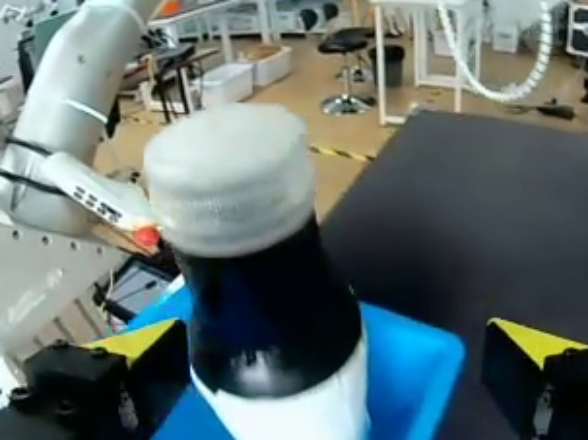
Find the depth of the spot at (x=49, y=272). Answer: 410 mm.
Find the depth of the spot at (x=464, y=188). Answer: 403 mm.
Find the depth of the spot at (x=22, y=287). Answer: 380 mm.
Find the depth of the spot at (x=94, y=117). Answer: 459 mm.
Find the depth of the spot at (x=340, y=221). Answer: 394 mm.
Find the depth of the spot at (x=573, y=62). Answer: 2875 mm.
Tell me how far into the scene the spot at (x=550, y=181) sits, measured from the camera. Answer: 386 mm.
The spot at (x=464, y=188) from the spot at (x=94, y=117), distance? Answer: 444 mm.
